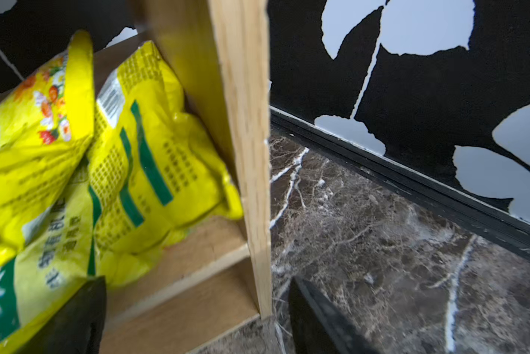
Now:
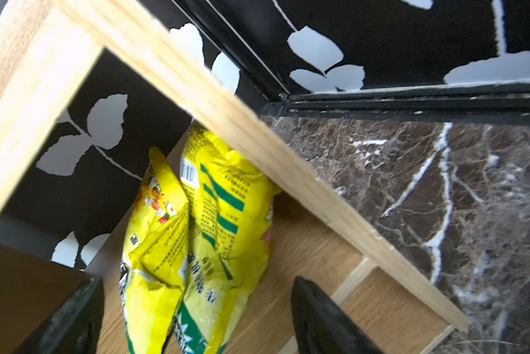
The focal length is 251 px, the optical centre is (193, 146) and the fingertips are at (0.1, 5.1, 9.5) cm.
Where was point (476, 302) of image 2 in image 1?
[275, 272]
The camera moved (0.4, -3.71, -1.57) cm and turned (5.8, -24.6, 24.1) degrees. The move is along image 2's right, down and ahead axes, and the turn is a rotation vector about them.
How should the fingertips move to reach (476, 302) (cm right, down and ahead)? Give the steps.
Same point in image 1: (275, 272)
Lens distortion: small, but non-square pixels can throw off triangulation
Depth ≈ 19.9 cm
Right of the camera ≈ 22.5 cm
Down from the camera ≈ 11.6 cm
Offset = (right, down, depth) − fingertips = (22.5, 11.6, 19.9) − (0.1, 5.1, 9.5) = (22.4, 6.5, 10.4) cm
Between the fingers? no
